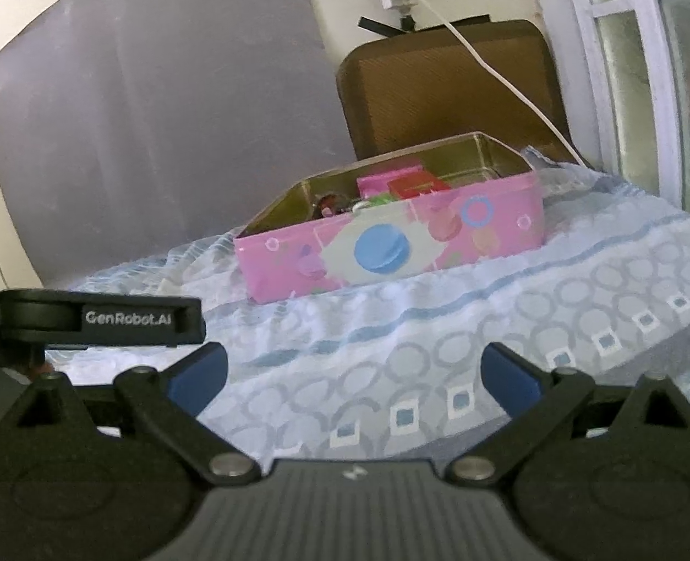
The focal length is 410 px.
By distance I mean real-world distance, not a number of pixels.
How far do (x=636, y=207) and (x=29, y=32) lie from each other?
1.083 m

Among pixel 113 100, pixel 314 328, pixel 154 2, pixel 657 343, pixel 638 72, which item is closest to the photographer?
pixel 657 343

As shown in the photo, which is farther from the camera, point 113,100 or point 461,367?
point 113,100

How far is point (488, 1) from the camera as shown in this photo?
55.8cm

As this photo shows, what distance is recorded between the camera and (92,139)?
25.81 inches

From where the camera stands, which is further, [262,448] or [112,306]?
[262,448]

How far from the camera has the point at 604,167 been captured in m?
0.619

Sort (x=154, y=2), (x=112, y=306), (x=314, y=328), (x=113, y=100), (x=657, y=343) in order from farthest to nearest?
(x=113, y=100) > (x=154, y=2) > (x=314, y=328) > (x=657, y=343) > (x=112, y=306)

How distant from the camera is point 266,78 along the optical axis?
24.33 inches

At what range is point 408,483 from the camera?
0.183 ft

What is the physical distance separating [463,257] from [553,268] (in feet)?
0.288

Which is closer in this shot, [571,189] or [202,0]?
[571,189]

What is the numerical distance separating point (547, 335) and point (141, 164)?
2.341 feet

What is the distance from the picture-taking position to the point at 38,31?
55.1 centimetres

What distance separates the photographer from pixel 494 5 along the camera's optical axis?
559 mm

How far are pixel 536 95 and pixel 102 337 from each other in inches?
28.06

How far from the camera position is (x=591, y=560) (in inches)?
1.38

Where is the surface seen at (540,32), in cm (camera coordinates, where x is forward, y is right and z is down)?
(56.0, 33.9, -42.3)

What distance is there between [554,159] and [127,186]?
777 millimetres

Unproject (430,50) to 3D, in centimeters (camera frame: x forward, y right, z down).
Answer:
(57.6, 13.6, -36.4)

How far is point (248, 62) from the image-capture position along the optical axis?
605mm

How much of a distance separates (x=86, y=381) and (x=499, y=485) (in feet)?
1.409

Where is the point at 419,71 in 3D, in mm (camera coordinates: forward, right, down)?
(592, 119, -331)
